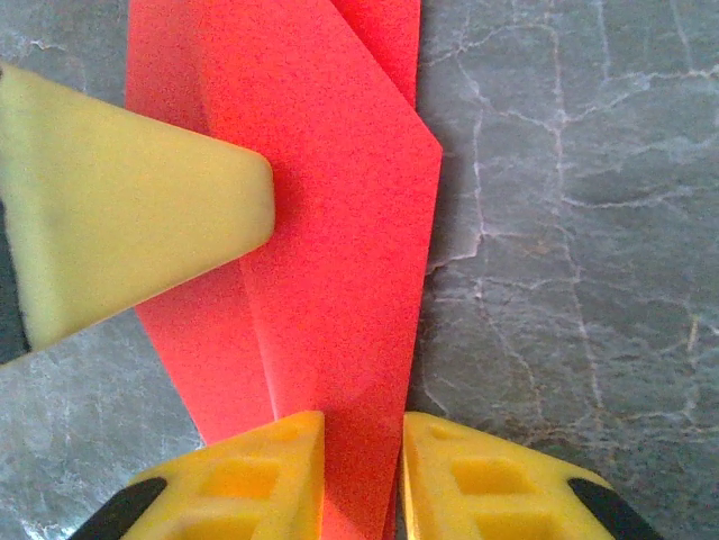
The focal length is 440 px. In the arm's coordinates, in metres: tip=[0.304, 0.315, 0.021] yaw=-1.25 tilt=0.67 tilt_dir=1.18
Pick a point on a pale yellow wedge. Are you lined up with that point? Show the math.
Pale yellow wedge: at (124, 214)
Spot straight below the gripper: (365, 431)
Gap right in the picture: about -0.012 m
Gap up in the picture: about 0.043 m
Picture right, in the arm's axes = (cos(yaw), sin(yaw)) = (cos(-1.25), sin(-1.25)) = (0.315, -0.949)
Picture up, in the arm's axes = (-sin(yaw), cos(yaw)) = (0.949, 0.315)
Move = gap right * picture right + gap up * picture up = -0.012 * (0.315, -0.949) + 0.043 * (0.949, 0.315) = (0.037, 0.025) m
Goal = tip + move = (0.304, 0.315) + (0.037, 0.025) = (0.341, 0.340) m
Length of the move = sqrt(0.037^2 + 0.025^2) = 0.045 m
Lined up (within 0.02 m)? 0.045 >= 0.02, so no
